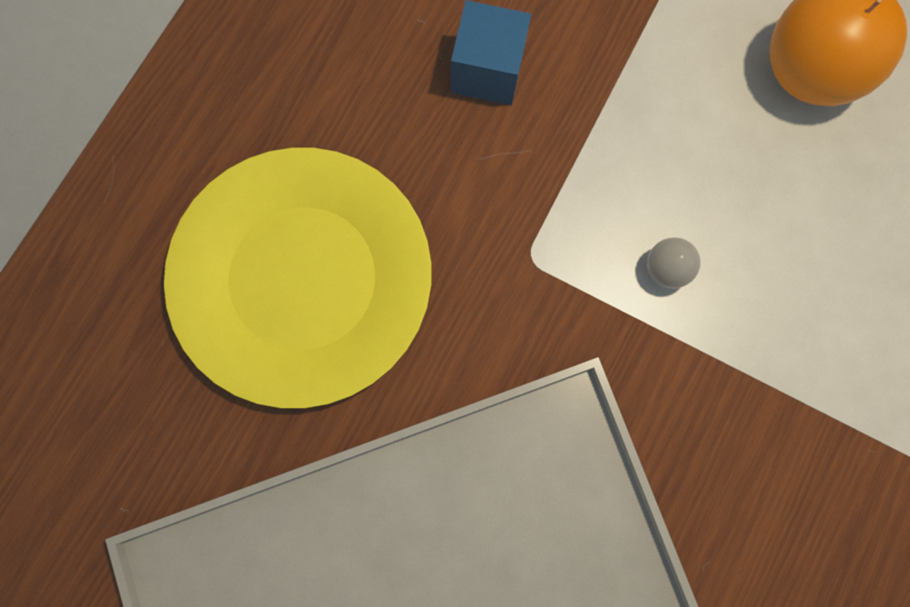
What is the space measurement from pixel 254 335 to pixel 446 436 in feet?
0.433

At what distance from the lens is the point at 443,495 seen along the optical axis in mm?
416

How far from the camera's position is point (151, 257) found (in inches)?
17.39

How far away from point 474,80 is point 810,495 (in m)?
0.324

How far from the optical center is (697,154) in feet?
1.499

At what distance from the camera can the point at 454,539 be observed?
41.1 centimetres

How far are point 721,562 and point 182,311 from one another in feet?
1.158

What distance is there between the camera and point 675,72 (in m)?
0.467

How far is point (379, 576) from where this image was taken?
1.337 feet

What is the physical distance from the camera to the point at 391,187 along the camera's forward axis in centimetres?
43.5

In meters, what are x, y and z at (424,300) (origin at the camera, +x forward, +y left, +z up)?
(0.423, 0.019, 0.002)

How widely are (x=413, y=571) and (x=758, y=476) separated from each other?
213 millimetres

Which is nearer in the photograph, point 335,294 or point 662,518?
point 662,518

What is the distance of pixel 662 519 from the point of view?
405 mm

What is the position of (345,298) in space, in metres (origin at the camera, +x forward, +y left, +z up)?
(0.434, 0.067, 0.003)

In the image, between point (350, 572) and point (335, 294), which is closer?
point (350, 572)
